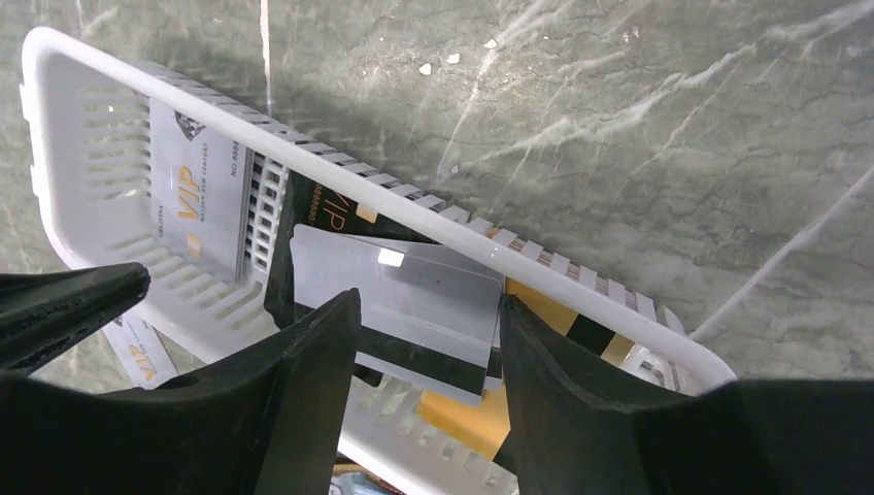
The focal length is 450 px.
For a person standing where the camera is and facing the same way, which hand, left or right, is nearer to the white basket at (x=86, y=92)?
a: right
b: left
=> b
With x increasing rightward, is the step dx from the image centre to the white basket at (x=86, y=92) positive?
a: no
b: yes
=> a
